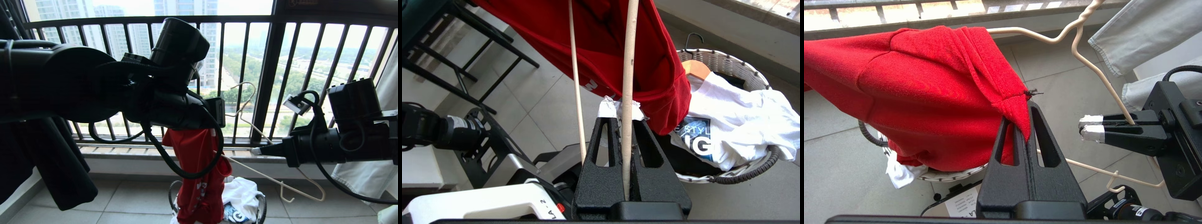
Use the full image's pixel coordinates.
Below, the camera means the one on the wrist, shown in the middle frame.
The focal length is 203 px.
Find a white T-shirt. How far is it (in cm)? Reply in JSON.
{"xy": [728, 124], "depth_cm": 45.9}
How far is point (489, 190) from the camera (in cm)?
34.6
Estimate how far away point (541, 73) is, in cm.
124.3
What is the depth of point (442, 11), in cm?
80.6
